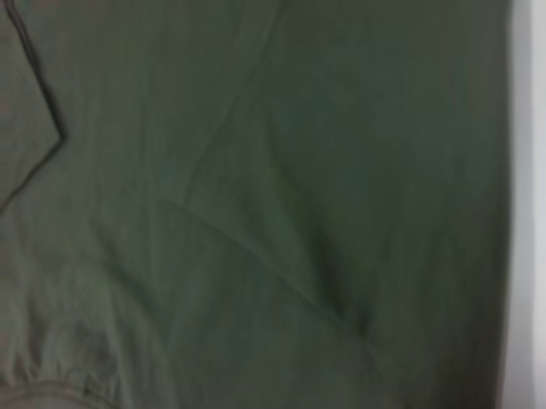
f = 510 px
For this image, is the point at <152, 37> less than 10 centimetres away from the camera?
no
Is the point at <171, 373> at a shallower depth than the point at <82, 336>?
yes
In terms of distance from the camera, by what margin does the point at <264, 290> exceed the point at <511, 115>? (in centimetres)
5.1 centimetres
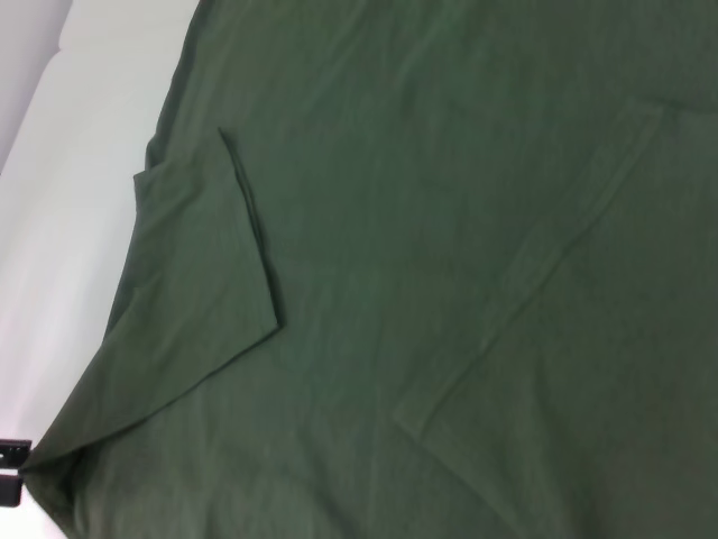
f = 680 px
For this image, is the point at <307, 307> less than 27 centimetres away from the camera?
no
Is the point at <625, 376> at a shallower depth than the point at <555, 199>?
yes
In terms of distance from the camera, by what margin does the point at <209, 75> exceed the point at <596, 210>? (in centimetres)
25.2 centimetres
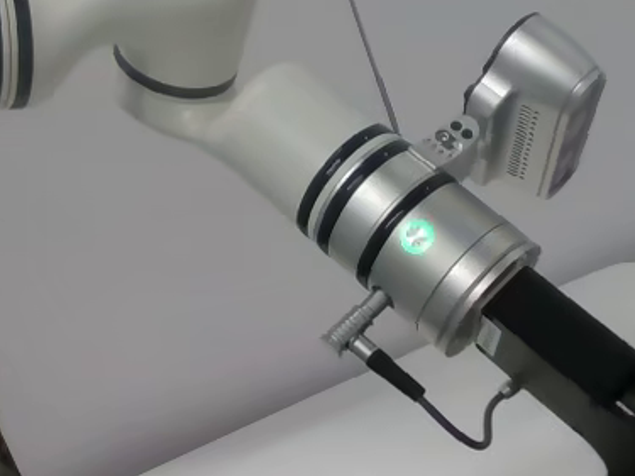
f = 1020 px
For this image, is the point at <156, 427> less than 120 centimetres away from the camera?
yes
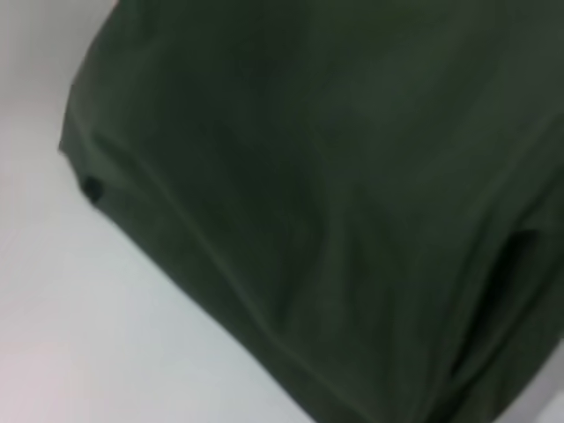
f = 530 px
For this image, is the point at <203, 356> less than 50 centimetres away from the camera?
yes
